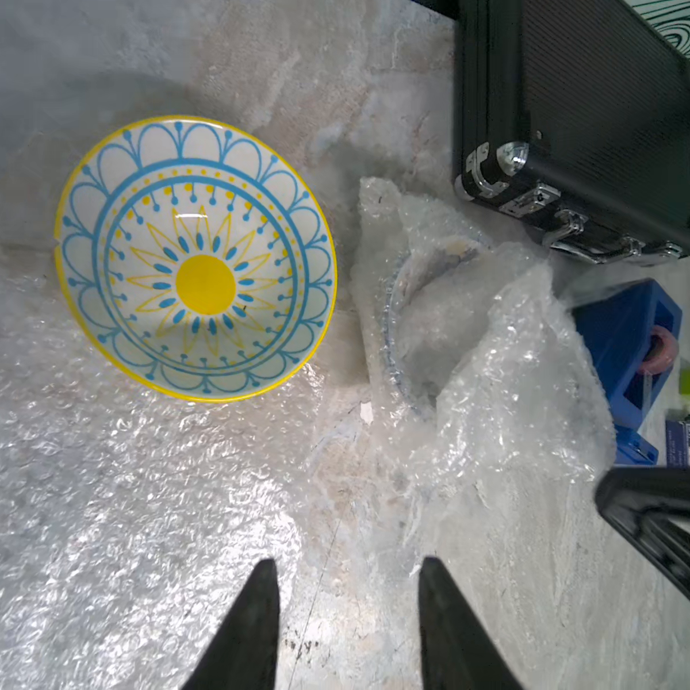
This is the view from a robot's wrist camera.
In the gripper's camera frame, the direction toward the pale bowl at [195, 256] is up.
Lining my fingers up with the pale bowl at [195, 256] takes a sideways move of 8.6 cm left.
Ignoring sideways offset, the crumpled wrap at [491, 370] is ahead of the fingertips along the gripper's axis by 12.7 cm.
Along the gripper's pointing direction, the flat bubble wrap at [42, 478] lies ahead of the fingertips by 7.7 cm.
Seen from the wrist camera, the crumpled wrap at [491, 370] is offset from the fingertips by 8.0 cm right.
To line up with the flat bubble wrap at [42, 478], the gripper must shift left.
